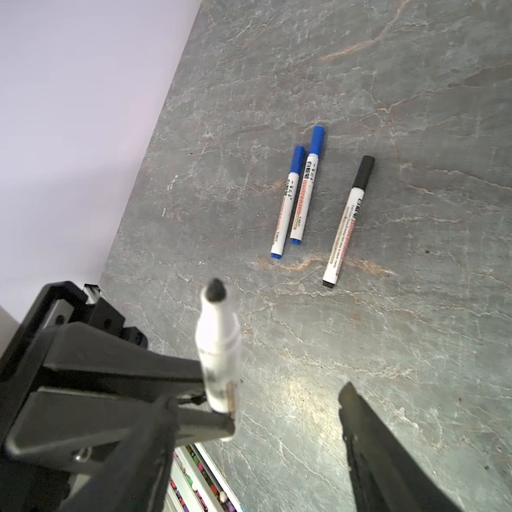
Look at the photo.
Report the distance the black-capped white pen near (349, 222) lies ahead of the fingertips along the gripper's heading.
8.6 in
Ignoring left-right and up-down, how far ahead of the fingers along the approach axis is the blue-capped white pen near (306, 186)?
10.9 in
How far left or right should I steer the arm to line up with the black-capped white pen near (349, 222)?
Right: 3.9 in
Does the end effector have to travel left to line up with the blue-capped white pen near (306, 186)? Answer yes or no.
No
